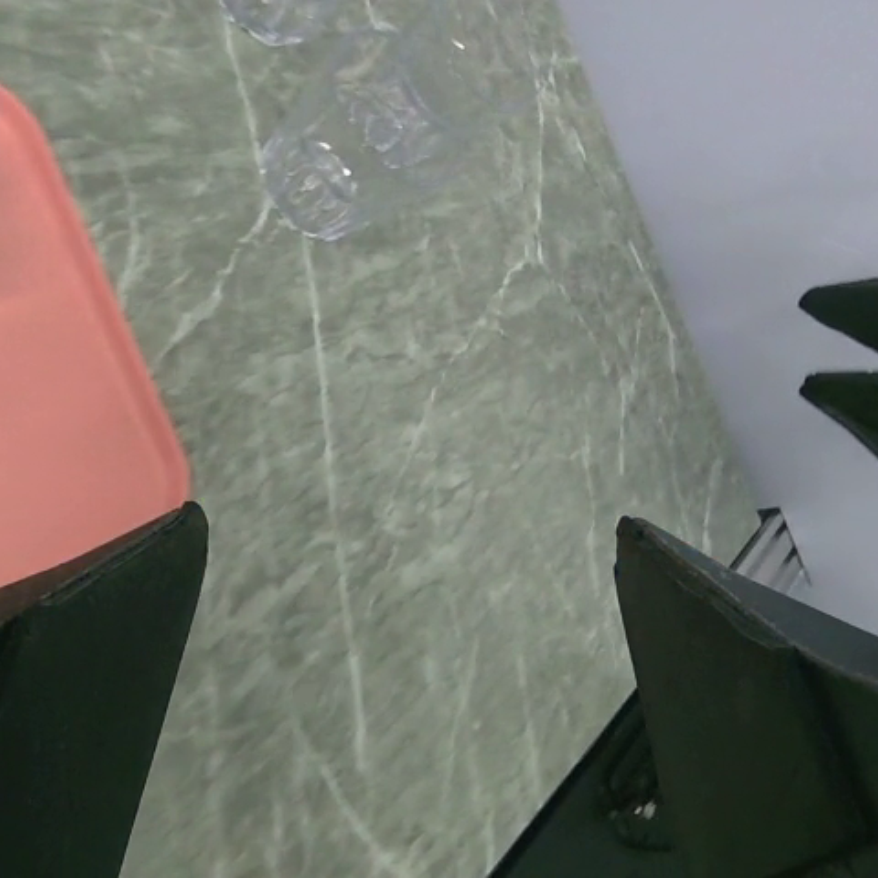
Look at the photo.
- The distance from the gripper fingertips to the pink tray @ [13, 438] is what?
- 8.7 inches
